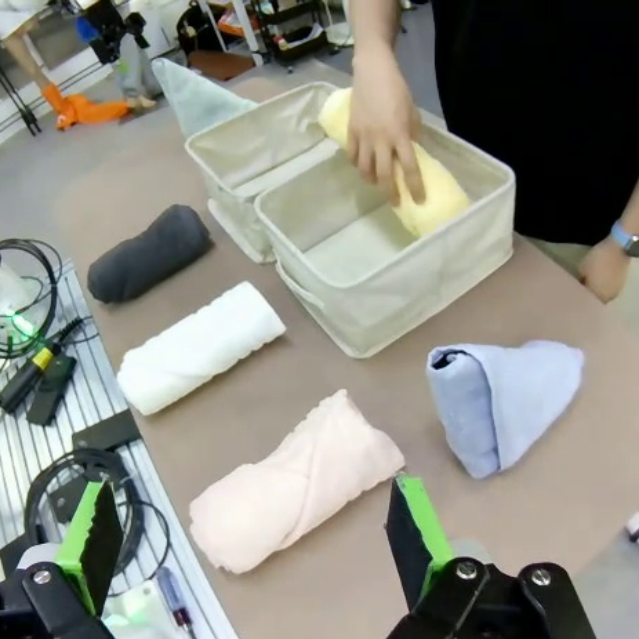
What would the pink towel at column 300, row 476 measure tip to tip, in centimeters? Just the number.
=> 21.1
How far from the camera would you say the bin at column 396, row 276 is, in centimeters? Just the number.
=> 52.4
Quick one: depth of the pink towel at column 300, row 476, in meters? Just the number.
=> 0.471
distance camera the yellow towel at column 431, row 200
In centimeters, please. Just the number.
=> 56.5
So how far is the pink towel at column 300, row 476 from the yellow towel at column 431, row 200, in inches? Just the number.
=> 14.1
